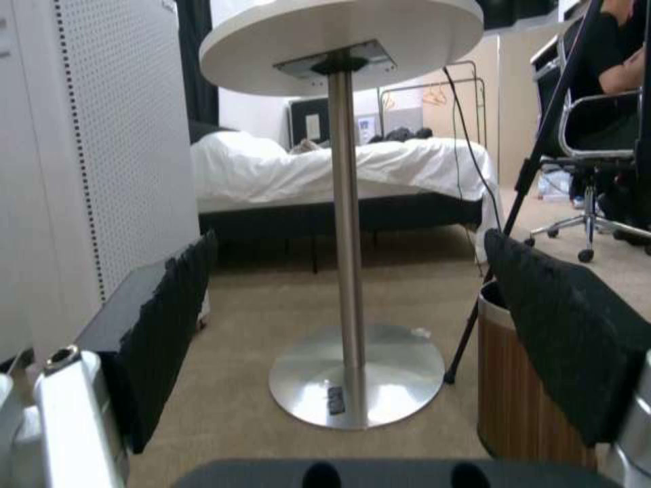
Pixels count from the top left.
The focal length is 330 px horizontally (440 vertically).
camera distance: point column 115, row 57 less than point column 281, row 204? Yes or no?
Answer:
Yes
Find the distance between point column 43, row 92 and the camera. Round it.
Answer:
0.8 m
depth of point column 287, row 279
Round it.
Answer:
1.9 m
